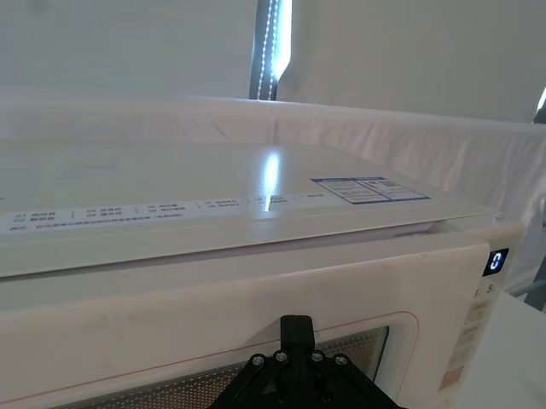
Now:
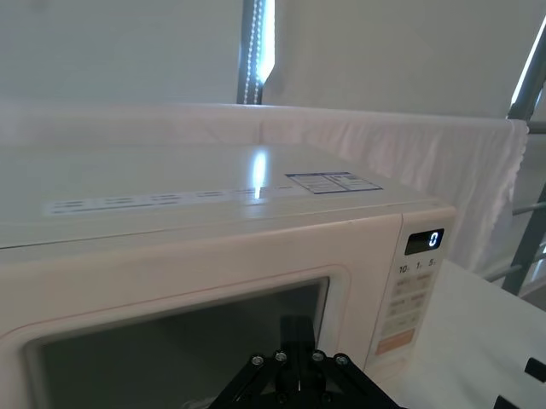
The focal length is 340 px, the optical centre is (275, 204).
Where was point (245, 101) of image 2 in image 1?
[258, 98]
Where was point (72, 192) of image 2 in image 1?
[46, 199]
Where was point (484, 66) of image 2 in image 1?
[510, 67]
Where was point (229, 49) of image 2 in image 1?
[241, 43]
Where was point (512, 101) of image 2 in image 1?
[538, 107]
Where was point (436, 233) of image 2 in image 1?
[499, 254]
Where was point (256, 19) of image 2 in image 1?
[271, 10]
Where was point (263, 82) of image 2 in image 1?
[277, 78]
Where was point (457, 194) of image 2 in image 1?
[484, 203]
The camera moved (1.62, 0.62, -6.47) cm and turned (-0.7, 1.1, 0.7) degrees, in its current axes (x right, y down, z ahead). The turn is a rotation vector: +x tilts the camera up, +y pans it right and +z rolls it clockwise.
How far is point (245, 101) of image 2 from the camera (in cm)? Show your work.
In image 1: (258, 98)
Lens distortion: small
Without the rotation = (258, 98) rotated by (0.7, -1.1, -0.7) degrees = (250, 94)
Shift in y = 94 - 101 = -7 px, too small to triangulate
Depth by eye ~ 79.8 cm
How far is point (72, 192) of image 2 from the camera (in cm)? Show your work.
In image 1: (46, 199)
Lens distortion: small
Without the rotation = (46, 199) rotated by (0.7, -1.1, -0.7) degrees = (36, 198)
Shift in x = 36 - 72 = -36 px
Pixels from centre = 36 - 275 = -239 px
Depth = (focal length * move right - pixels from centre * move ahead) / shift = (340 * 1.62 - (-239) * (-6.47)) / (-36) = (550.8 - 1546.33) / (-36) = -995.53 / (-36) = 27.7 cm
